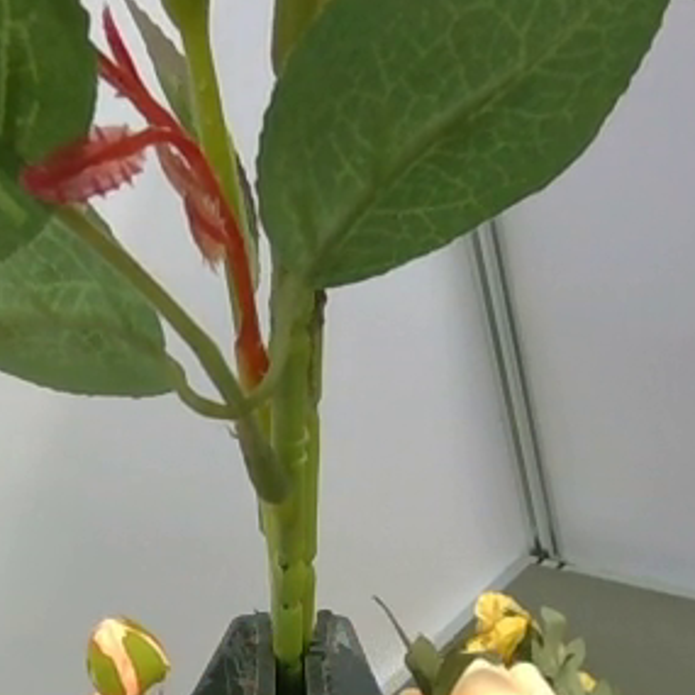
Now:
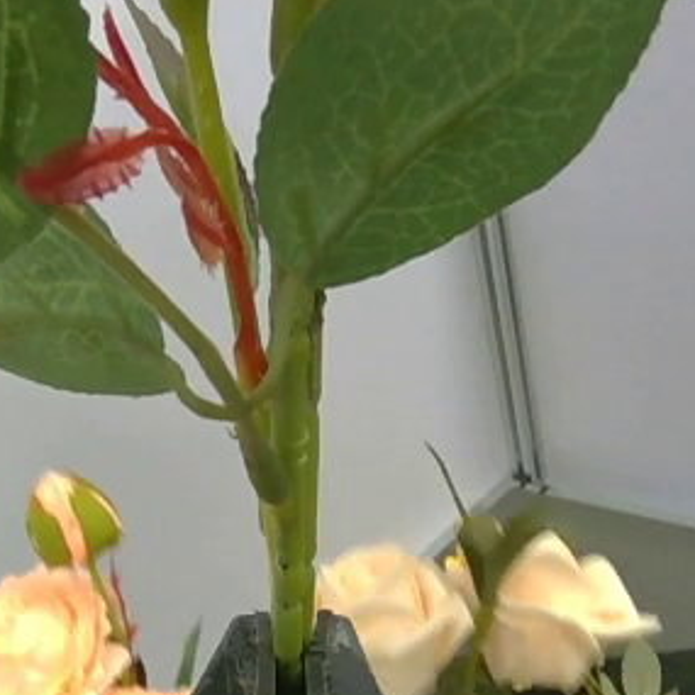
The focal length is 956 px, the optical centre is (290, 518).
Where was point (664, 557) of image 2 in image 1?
[685, 634]
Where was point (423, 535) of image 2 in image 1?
[438, 618]
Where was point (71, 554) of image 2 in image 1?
[125, 689]
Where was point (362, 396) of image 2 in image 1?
[383, 483]
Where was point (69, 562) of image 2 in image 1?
out of view
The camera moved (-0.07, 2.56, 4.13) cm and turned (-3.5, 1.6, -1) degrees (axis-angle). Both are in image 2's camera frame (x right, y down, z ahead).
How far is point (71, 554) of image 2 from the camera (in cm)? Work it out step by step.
Same point in image 1: (125, 689)
Lens distortion: small
With the camera's turn undone = (125, 689) rotated by (3.5, -1.6, 1) degrees = (97, 627)
Parallax in y = 627 - 554 = 73 px
Pixels from centre = 627 - 518 = 109 px
Depth = (focal length * move down - pixels from centre * move ahead) / parallax = (956 * 2.56 - 109 * 4.13) / 73 = (2447.36 - 450.17) / 73 = 1997.19 / 73 = 27.4 cm
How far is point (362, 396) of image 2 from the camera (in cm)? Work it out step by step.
Same point in image 1: (383, 483)
Lens distortion: small
With the camera's turn undone = (383, 483) rotated by (3.5, -1.6, 1) degrees = (358, 426)
Parallax in y = 426 - 396 = 30 px
Pixels from centre = 426 - 518 = -92 px
Depth = (focal length * move down - pixels from centre * move ahead) / parallax = (956 * 2.56 - (-92) * 4.13) / 30 = (2447.36 - (-379.96)) / 30 = 2827.32 / 30 = 94.2 cm
